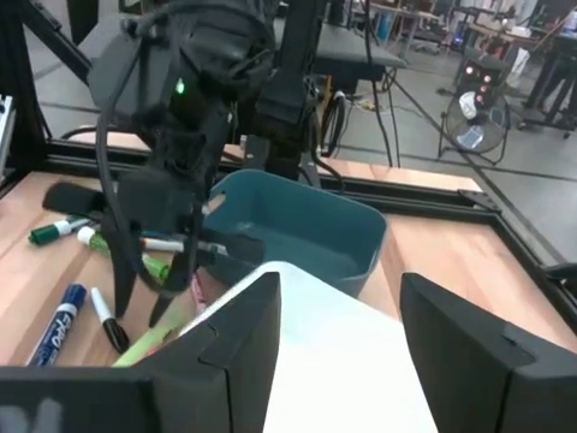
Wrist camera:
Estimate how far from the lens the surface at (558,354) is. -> The surface at (558,354) is at a depth of 6.0cm.
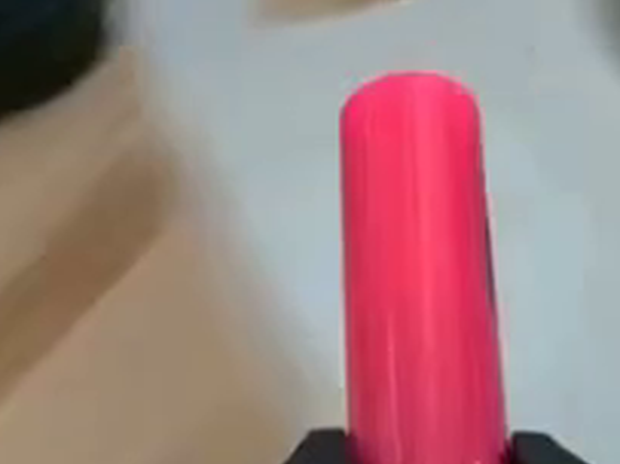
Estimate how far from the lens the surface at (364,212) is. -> The surface at (364,212) is at a depth of 11.2cm.
